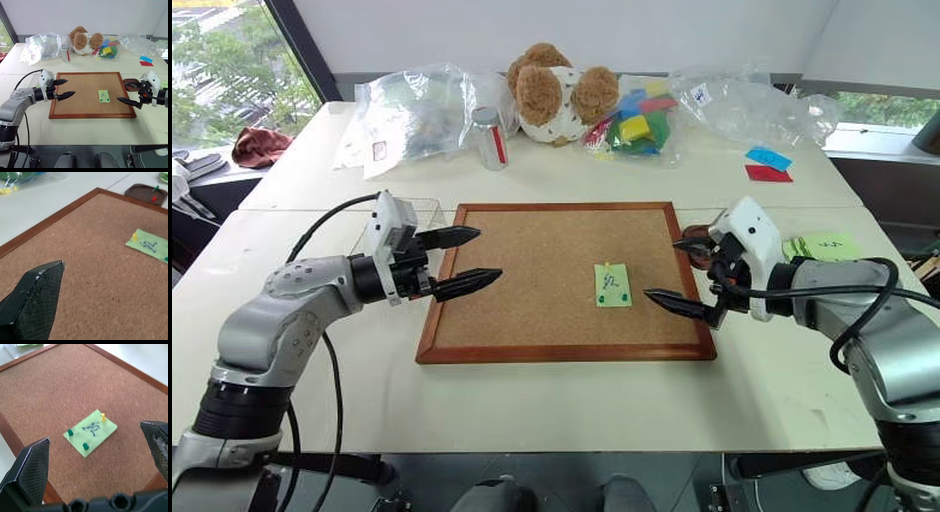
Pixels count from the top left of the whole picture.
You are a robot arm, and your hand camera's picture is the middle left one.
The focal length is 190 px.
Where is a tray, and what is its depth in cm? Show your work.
Pixel: (146, 194)
Endpoints: (129, 188), (166, 199)
Apparent size = √((166 − 129)² + (199 − 188)²) = 39 px
Actual size ≈ 8.8 cm
Distance = focal length × actual size / apparent size = 190 × 8.8 / 39 = 42.9 cm
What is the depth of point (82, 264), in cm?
25.2
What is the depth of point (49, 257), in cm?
25.6
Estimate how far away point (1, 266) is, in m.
0.24
